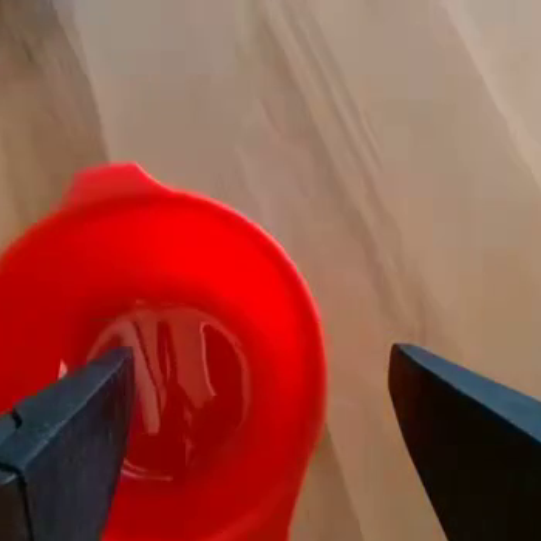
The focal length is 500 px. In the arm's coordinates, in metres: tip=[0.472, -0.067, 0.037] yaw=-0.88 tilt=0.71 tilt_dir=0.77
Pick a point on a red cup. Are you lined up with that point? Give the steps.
Red cup: at (146, 271)
Going straight down, the gripper lands at: (267, 365)
Offset right in the picture ≈ -0.030 m
Offset up in the picture ≈ 0.026 m
Picture right, in the arm's axes = (cos(yaw), sin(yaw)) = (cos(-0.88), sin(-0.88)) = (0.637, -0.771)
Picture up, in the arm's axes = (-sin(yaw), cos(yaw)) = (0.771, 0.637)
Move = offset right · picture right + offset up · picture up = -0.030 · (0.637, -0.771) + 0.026 · (0.771, 0.637) = (0.001, 0.040) m
Goal = tip + move = (0.472, -0.067) + (0.001, 0.040) = (0.473, -0.027) m
Length of the move = √(0.001² + 0.040²) = 0.040 m
Lined up (within 0.02 m)? 0.040 ≥ 0.02, so no
